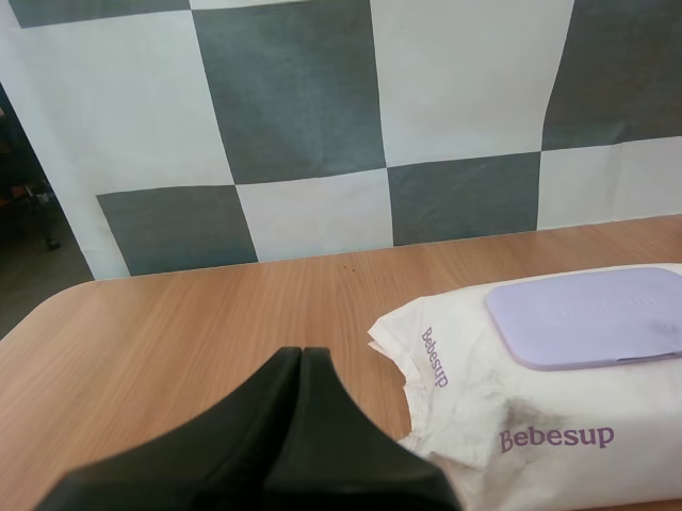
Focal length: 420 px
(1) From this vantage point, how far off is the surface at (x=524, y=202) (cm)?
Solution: 43.2
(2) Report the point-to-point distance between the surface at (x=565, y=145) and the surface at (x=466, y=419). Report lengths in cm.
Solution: 32.0
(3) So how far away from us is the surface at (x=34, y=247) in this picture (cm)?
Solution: 197.4
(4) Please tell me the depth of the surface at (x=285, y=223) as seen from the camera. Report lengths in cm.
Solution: 44.2
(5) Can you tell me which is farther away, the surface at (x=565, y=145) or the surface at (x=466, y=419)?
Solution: surface at (x=565, y=145)
